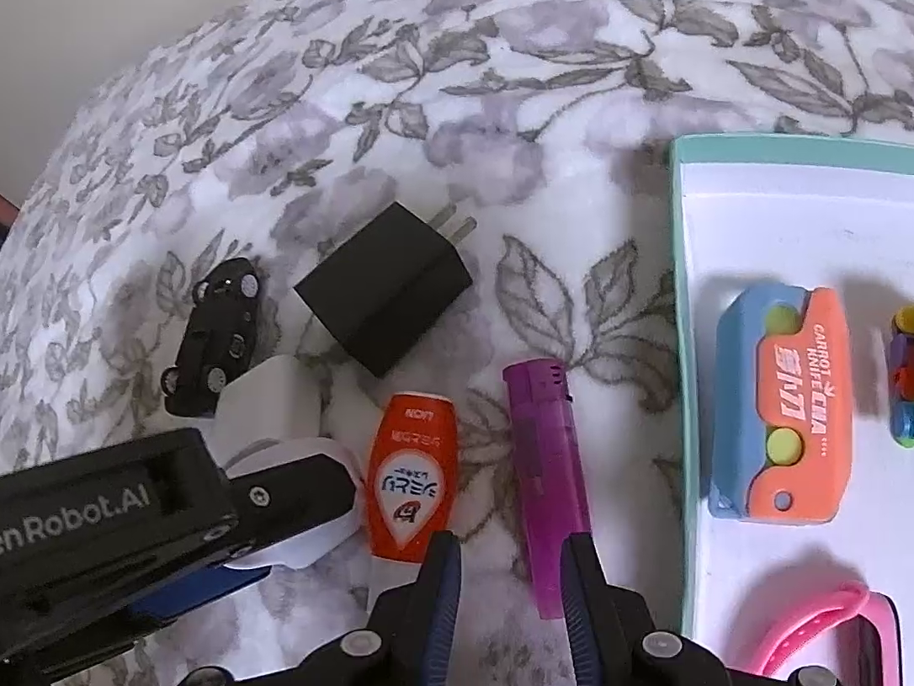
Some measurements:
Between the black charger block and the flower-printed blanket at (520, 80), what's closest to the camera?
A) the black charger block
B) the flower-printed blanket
A
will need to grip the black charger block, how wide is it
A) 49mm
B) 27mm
A
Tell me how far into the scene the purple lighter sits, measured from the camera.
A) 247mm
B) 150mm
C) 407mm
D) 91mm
B
